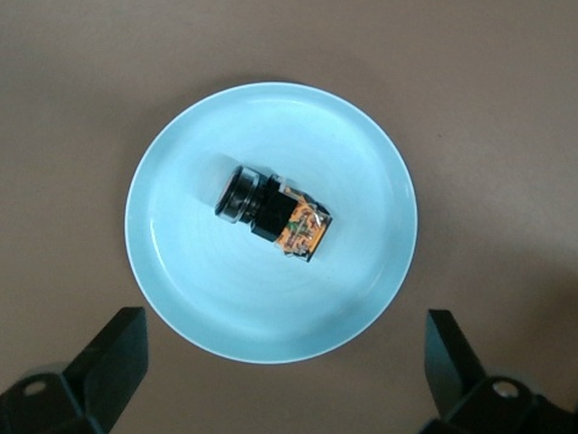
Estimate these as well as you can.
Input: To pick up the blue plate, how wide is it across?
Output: 188mm
